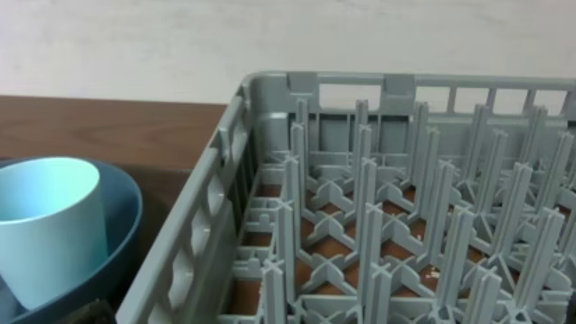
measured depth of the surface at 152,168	47.8 cm.
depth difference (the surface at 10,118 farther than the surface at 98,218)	31.5 cm.
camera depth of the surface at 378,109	42.9 cm.
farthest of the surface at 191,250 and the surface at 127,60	The surface at 127,60.
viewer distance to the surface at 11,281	28.3 cm.
